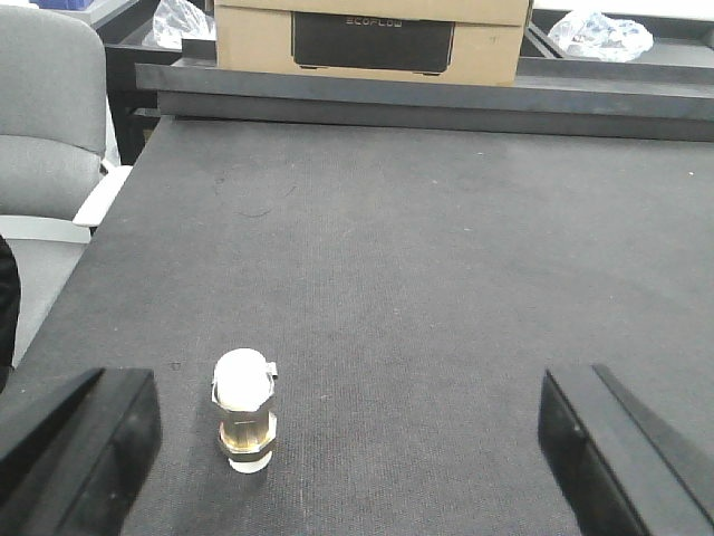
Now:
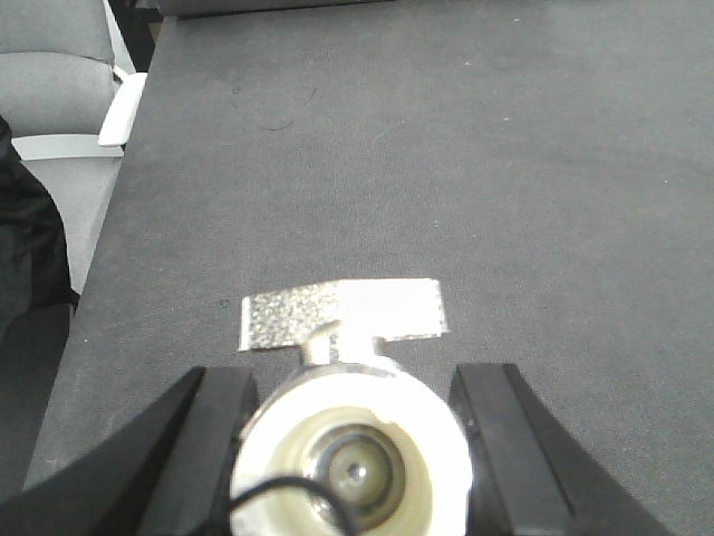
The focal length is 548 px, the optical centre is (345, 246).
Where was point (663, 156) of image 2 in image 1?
[608, 275]
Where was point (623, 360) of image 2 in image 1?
hidden
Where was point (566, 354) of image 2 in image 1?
[516, 444]
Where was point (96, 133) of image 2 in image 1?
[71, 218]
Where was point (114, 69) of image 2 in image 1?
[102, 161]
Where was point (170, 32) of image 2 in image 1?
[165, 128]
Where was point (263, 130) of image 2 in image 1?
[240, 215]
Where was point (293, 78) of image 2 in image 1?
[274, 176]
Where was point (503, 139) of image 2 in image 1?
[463, 246]
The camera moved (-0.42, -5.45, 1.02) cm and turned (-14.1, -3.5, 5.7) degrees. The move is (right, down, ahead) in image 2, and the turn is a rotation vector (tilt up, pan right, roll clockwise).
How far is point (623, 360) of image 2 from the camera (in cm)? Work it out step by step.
In image 1: hidden, so can't triangulate
Depth ≈ 43.2 cm
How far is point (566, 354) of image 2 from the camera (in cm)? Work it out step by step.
In image 1: (516, 444)
Lens distortion: small
With the camera's turn undone = (516, 444) rotated by (14.1, 3.5, -5.7) degrees = (555, 285)
Disparity in y = 285 − 354 = -69 px
Pixels from centre = 285 − 246 = 39 px
Depth = (focal length × move down − pixels from centre × move ahead) / disparity = (548 × (-5.45) − 39 × 1.02) / (-69) = (-2986.6 − 39.78) / (-69) = -3026.38 / (-69) = 43.9 cm
